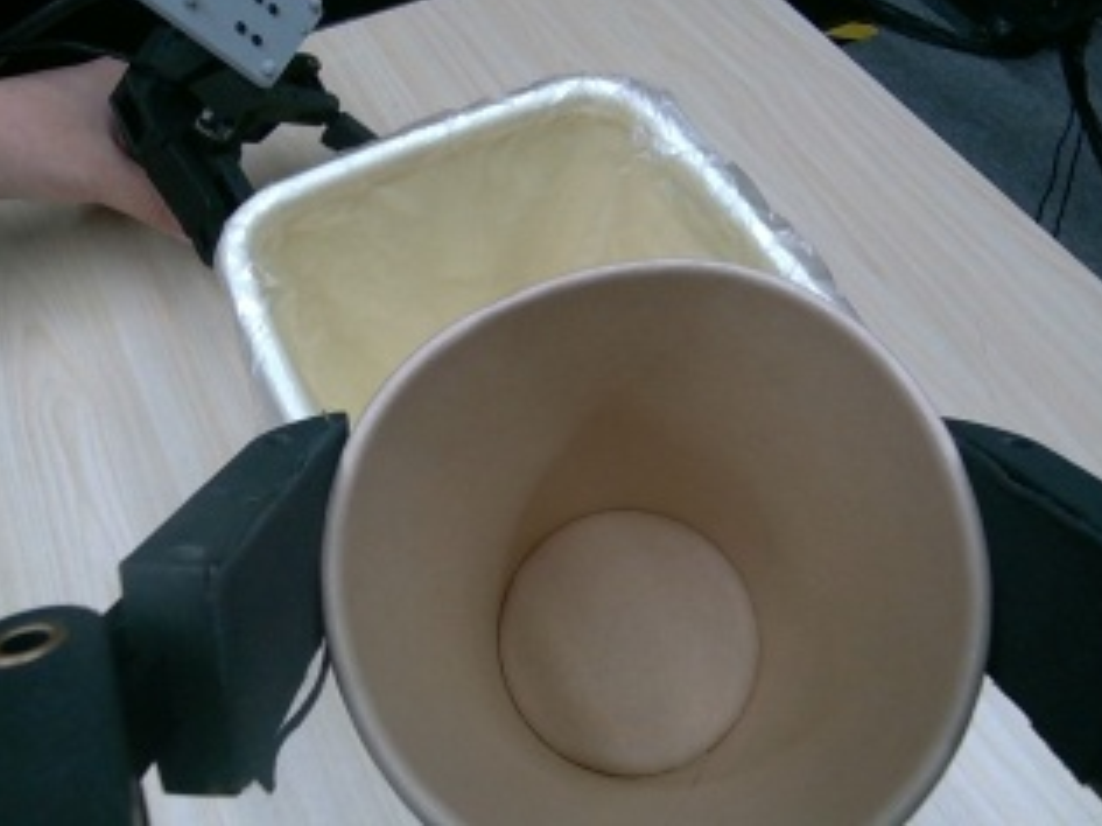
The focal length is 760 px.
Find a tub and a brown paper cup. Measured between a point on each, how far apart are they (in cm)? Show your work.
Tub: at (505, 197), depth ≈ 29.9 cm
Brown paper cup: at (648, 565), depth ≈ 14.7 cm
Gap across the image ≈ 11.9 cm
Depth gap = 29.9 - 14.7 = 15.2 cm
Distance = sqrt(gap across the image^2 + depth gap^2) = sqrt(11.9^2 + 15.2^2) = 19.3 cm
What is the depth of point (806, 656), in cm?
10.7
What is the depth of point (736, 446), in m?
0.112
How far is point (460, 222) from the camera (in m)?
0.295
